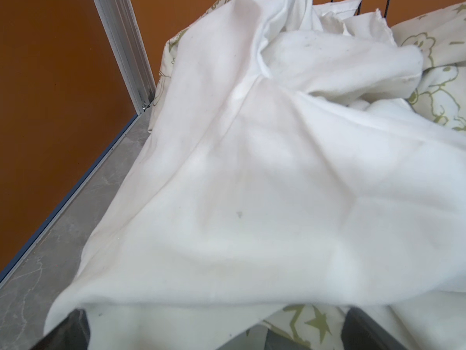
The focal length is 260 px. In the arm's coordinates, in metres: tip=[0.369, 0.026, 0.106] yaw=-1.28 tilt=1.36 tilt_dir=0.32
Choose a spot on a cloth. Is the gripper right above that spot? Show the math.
Cloth: at (285, 197)
Going straight down, the gripper lands at: (223, 347)
Gap right in the picture ≈ 0.030 m
Gap up in the picture ≈ 0.032 m
Picture right, in the arm's axes = (cos(yaw), sin(yaw)) = (cos(-1.28), sin(-1.28)) = (0.287, -0.958)
Picture up, in the arm's axes = (-sin(yaw), cos(yaw)) = (0.958, 0.287)
Move = gap right × picture right + gap up × picture up = 0.030 × (0.287, -0.958) + 0.032 × (0.958, 0.287) = (0.039, -0.020) m
New position = tip + move = (0.369, 0.026) + (0.039, -0.020) = (0.408, 0.006) m
Distance to move = √(0.039² + (-0.020)²) = 0.044 m
Lined up (within 0.02 m)? 0.044 ≥ 0.02, so no
